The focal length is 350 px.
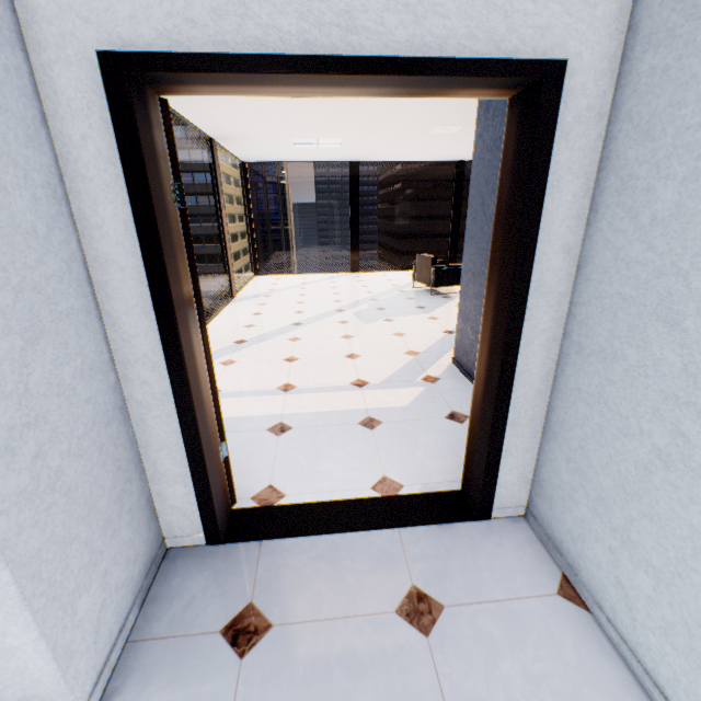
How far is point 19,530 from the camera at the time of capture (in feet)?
3.25

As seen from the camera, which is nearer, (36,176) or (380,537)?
(36,176)

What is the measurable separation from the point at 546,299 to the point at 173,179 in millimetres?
1697

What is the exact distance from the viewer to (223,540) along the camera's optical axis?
6.20 feet

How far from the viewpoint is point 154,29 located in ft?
3.67

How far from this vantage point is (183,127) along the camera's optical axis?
57531mm

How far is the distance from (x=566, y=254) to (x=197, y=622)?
88.4 inches

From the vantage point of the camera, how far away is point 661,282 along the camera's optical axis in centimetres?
116

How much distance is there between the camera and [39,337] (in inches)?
43.3

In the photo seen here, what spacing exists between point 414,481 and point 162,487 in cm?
147

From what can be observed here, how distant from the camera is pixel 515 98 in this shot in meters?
1.42

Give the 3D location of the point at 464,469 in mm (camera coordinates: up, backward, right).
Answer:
(-721, -2127, 695)

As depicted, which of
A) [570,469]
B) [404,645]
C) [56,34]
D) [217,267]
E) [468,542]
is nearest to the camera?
[56,34]

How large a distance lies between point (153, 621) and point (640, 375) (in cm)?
219

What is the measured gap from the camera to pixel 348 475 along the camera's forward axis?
7.70ft

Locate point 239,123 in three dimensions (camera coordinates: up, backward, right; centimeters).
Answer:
(356, -550, -174)

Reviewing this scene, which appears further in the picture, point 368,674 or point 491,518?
point 491,518

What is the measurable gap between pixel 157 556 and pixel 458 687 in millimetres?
1452

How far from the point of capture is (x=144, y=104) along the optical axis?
1237 millimetres

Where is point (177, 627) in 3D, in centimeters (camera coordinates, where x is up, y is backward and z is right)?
(-118, -150, -74)

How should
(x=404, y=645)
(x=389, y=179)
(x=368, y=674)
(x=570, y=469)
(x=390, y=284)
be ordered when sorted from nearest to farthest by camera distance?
(x=368, y=674)
(x=404, y=645)
(x=570, y=469)
(x=390, y=284)
(x=389, y=179)

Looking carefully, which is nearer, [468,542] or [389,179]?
[468,542]

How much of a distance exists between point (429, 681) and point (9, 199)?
2.13 metres
